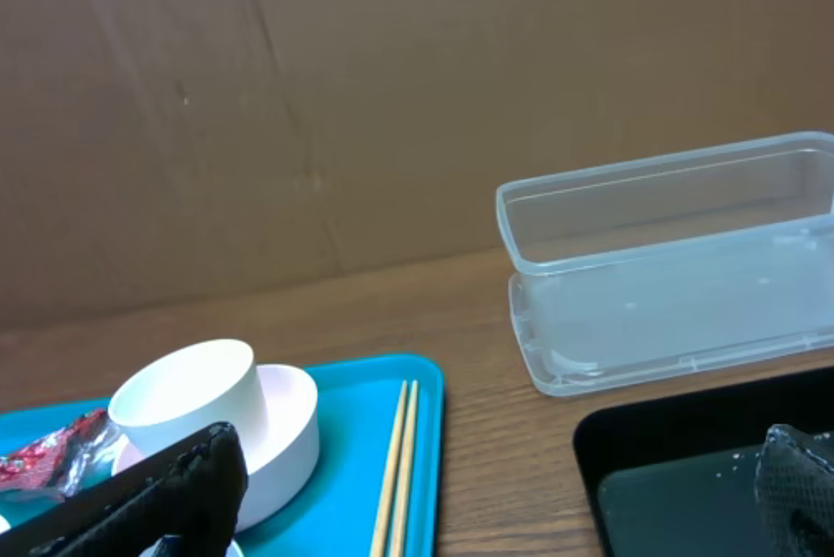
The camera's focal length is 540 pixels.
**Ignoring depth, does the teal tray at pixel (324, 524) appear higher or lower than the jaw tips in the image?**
lower

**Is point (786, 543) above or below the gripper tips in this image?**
below

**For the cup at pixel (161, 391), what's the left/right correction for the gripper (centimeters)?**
20.4 cm left

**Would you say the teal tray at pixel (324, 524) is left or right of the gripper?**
left

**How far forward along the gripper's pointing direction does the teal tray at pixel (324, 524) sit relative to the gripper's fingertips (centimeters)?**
roughly 14.8 cm

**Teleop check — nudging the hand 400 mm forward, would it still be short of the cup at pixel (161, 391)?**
no

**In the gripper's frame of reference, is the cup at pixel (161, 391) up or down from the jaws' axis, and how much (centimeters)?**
13.7 cm down

